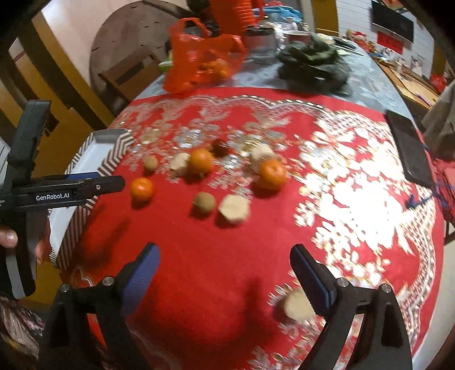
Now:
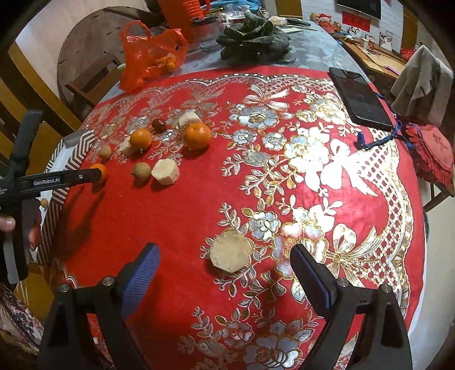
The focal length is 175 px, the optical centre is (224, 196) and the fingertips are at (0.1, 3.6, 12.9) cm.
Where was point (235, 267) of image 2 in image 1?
[304, 318]
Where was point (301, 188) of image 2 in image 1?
[362, 245]
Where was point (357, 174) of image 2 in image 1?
[404, 234]
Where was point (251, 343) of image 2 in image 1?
out of view
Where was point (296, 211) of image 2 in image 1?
[355, 267]
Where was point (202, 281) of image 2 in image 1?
[266, 324]
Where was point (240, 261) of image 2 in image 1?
[310, 313]
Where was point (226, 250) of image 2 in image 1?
[301, 305]
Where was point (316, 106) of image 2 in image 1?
[377, 157]
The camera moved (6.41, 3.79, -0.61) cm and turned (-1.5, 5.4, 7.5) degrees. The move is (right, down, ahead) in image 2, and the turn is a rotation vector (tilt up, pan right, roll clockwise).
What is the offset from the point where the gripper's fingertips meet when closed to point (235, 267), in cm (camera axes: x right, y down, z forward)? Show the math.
Same point in image 1: (304, 318)
Lens distortion: too large to triangulate
Depth by eye ≈ 12.7 cm
Right of the camera ≈ 0.8 cm
Down from the camera ≈ 5.5 cm
From the fingertips = (right, down, depth) - fingertips = (0.8, 5.5, 12.7) - (0.1, 3.6, 12.9) = (0.7, 1.9, -0.2) cm
Between the fingers? maybe
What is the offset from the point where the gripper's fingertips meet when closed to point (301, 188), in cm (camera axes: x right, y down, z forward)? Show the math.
Same point in image 1: (362, 245)
Lens distortion: too large to triangulate
Depth by eye ≈ 15.8 cm
Right of the camera ≈ 7.4 cm
Down from the camera ≈ -0.8 cm
From the fingertips = (right, down, depth) - fingertips = (7.4, -0.8, 15.8) - (0.1, 3.6, 12.9) = (7.3, -4.4, 2.9) cm
Between the fingers? no
